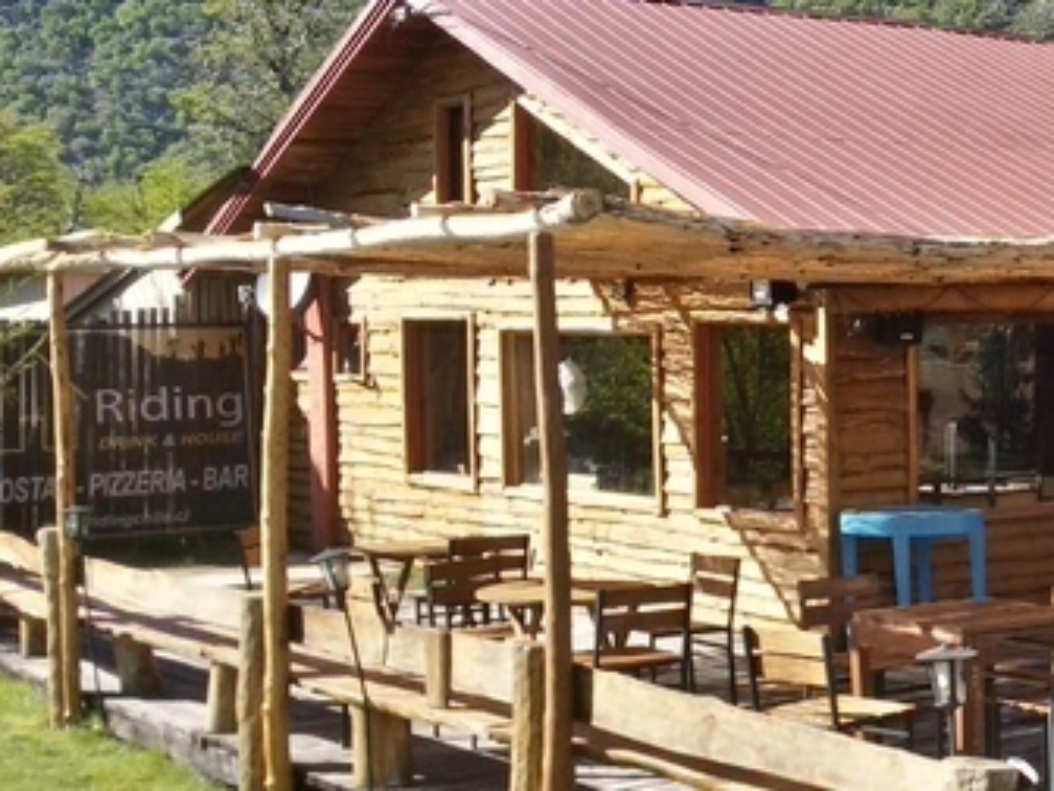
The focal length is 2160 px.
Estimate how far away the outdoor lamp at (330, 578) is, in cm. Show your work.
Edges: (331, 548), (330, 607)
Actual size: about 32.6 cm
Size in pixels = sqrt((331 - 330)^2 + (607 - 548)^2) = 59 px
Depth = focal length * actual size / size in pixels = 2160 * 32.6 / 59 = 1193.5 cm
